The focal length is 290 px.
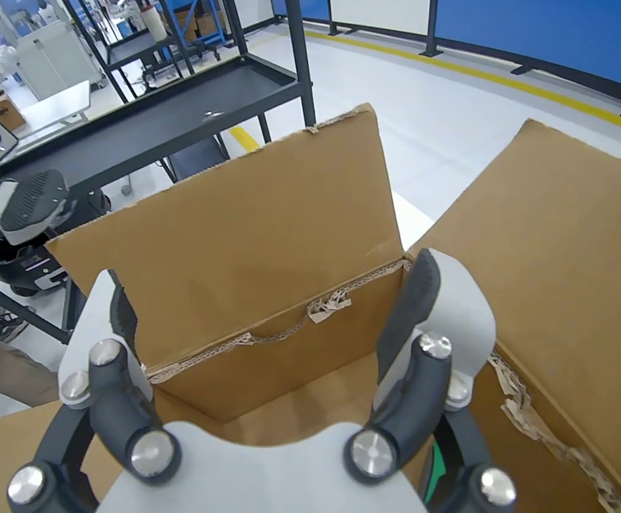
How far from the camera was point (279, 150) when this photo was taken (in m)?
0.180

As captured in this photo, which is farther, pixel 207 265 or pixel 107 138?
pixel 107 138

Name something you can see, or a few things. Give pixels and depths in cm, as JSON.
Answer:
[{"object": "black shelving rack", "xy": [186, 95], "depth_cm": 61.3}, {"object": "cardboard box", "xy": [260, 211], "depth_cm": 19.1}]

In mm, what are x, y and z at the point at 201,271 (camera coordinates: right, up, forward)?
(-73, -13, 194)

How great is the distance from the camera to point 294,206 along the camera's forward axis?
19.9 centimetres

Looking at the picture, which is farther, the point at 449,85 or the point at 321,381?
the point at 449,85

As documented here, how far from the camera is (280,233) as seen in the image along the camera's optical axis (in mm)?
203

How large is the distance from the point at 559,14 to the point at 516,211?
7.055 ft

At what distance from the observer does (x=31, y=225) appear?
170mm

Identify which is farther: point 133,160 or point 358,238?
point 133,160

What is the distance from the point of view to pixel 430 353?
0.076m

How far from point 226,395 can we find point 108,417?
0.239 meters

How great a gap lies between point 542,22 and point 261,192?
7.421 ft

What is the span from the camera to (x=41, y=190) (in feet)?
0.596

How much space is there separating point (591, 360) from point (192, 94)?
728 mm

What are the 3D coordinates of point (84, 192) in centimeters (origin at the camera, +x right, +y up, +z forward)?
(-38.2, 10.3, 45.6)

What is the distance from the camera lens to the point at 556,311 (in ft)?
0.547

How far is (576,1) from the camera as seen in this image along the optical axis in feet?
4.566
